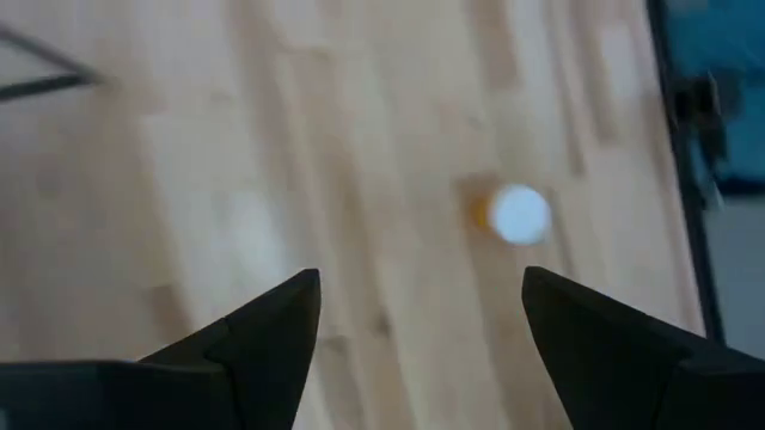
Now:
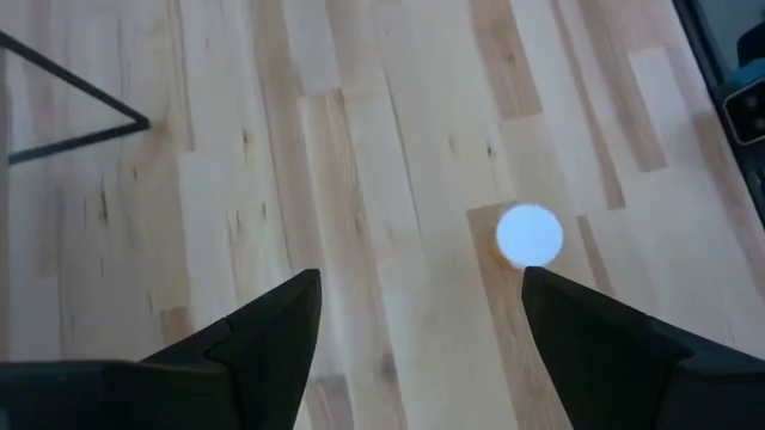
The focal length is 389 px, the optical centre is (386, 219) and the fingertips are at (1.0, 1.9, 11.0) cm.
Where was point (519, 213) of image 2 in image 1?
[513, 195]
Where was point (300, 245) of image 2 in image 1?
[290, 212]
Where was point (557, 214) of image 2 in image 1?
[539, 193]
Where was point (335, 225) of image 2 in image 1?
[326, 192]
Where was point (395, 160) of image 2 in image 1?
[383, 127]
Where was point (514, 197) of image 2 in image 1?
[494, 167]
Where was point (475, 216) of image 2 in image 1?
[457, 184]
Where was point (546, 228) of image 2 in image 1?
[535, 212]
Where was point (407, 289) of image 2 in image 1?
[398, 254]
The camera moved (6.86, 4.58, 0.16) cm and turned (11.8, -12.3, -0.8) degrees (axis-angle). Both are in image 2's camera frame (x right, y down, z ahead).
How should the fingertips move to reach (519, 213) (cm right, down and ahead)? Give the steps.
Match in image 1: (513, 195)
Lens distortion: small
With the camera's turn undone = (513, 195) rotated by (-11.8, 12.3, 0.8) degrees = (616, 280)
Shift in x = 616 - 519 = 97 px
Pixels from centre = 616 - 386 = 230 px
Depth = (focal length * move right - pixels from centre * move ahead) / shift = (389 * 6.86 - 230 * 0.16) / 97 = (2668.54 - 36.8) / 97 = 2631.74 / 97 = 27.1 cm
Right of the camera = (x - centre x) * depth / focal length = (519 - 386) * 27.1 / 389 = 9.3 cm
Down from the camera = (y - centre y) * depth / focal length = (213 - 219) * 27.1 / 389 = -0.4 cm
Offset = (right, down, depth) - fingertips = (9.3, -0.4, 27.1) - (1.0, 1.9, 11.0) = (8.3, -2.3, 16.1) cm
Would closing now pinch that exact spot? no
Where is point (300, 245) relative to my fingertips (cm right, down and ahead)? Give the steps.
Match in image 1: (290, 212)
Lens distortion: small
With the camera's turn undone = (290, 212) rotated by (-11.8, 12.3, 0.8) degrees = (374, 292)
Shift in x = 374 - 300 = 74 px
Pixels from centre = 374 - 386 = -12 px
Depth = (focal length * move right - pixels from centre * move ahead) / shift = (389 * 6.86 - (-12) * 0.16) / 74 = (2668.54 - (-1.92)) / 74 = 2670.46 / 74 = 36.1 cm
Right of the camera = (x - centre x) * depth / focal length = (300 - 386) * 36.1 / 389 = -8.0 cm
Down from the camera = (y - centre y) * depth / focal length = (245 - 219) * 36.1 / 389 = 2.4 cm
Offset = (right, down, depth) - fingertips = (-8.0, 2.4, 36.1) - (1.0, 1.9, 11.0) = (-9.0, 0.5, 25.1) cm
Would closing now pinch that exact spot? no
